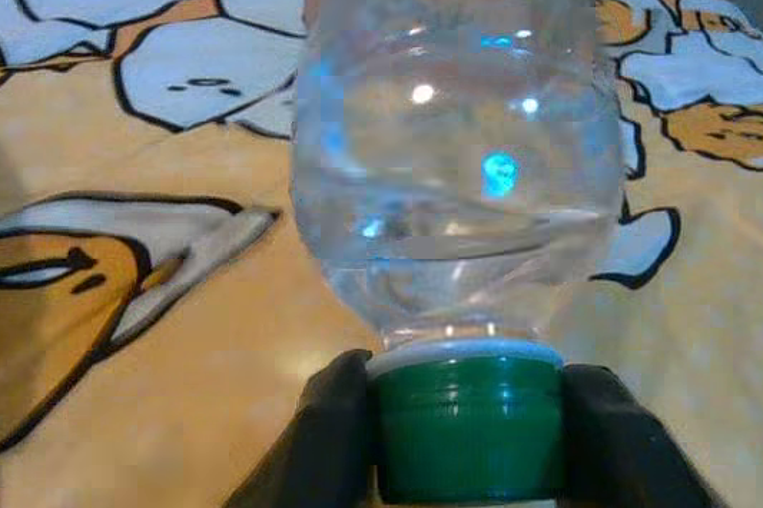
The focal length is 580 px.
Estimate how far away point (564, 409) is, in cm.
9.0
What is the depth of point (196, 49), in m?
0.371
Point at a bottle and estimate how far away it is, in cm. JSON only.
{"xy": [458, 162], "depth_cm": 10.6}
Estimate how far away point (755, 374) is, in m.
0.246
